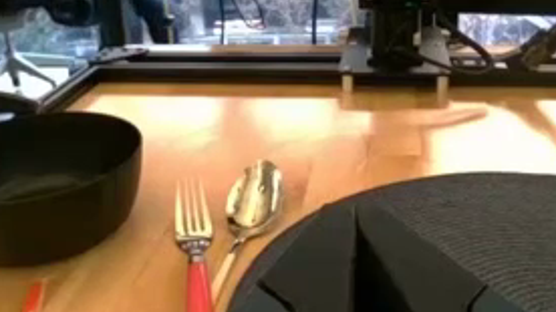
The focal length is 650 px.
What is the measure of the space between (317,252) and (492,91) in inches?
27.59

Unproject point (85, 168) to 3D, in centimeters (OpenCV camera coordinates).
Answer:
(-16.6, 1.0, 56.4)

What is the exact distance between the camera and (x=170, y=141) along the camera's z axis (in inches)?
24.91

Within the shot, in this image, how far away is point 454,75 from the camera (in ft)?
2.461

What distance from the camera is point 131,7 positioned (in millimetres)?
2531

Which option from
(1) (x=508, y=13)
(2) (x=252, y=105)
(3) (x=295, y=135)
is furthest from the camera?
(1) (x=508, y=13)

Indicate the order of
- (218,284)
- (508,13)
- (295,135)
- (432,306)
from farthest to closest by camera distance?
(508,13) > (295,135) > (218,284) > (432,306)

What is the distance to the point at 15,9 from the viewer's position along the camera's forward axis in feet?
8.333

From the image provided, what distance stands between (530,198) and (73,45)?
3.279m

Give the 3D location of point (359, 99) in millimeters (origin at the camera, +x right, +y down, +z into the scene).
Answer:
(92, -64, 729)

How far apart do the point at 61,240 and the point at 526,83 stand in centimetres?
55.0

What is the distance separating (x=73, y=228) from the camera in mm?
445

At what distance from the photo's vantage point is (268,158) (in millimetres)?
597

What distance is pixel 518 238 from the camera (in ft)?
1.459

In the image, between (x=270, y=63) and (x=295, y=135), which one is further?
(x=270, y=63)

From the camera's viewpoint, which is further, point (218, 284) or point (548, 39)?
point (548, 39)

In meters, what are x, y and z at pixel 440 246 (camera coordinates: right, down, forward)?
(0.109, 0.060, 0.440)

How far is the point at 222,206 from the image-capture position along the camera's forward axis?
1.693ft

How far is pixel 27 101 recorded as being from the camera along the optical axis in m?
0.674

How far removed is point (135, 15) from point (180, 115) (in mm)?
1981

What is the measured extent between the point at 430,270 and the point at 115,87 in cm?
75.4

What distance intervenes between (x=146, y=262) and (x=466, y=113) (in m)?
0.388
